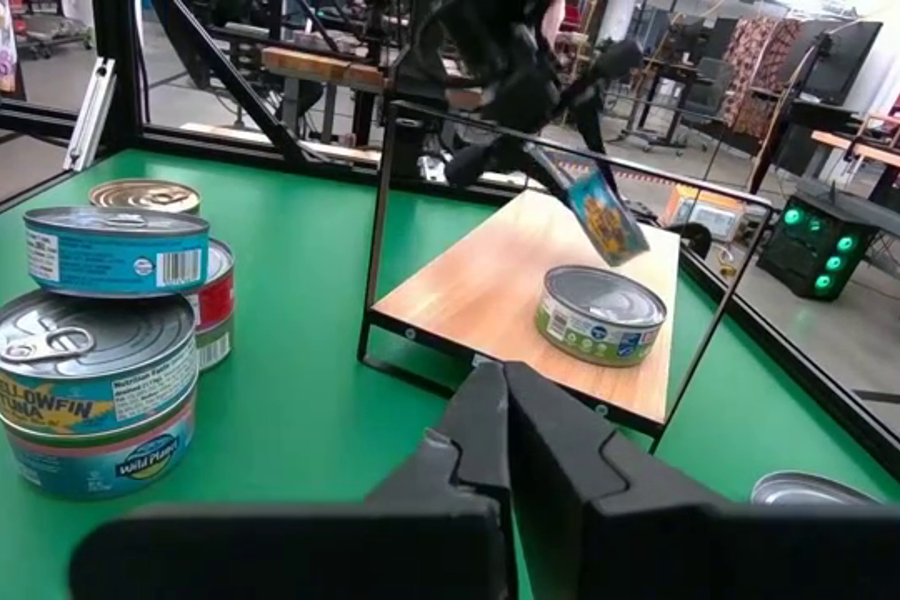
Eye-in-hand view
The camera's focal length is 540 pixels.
Prompt: Self-check: in my camera frame, up or down to aim at the blue-labelled can at <100, 465>?
Response: down

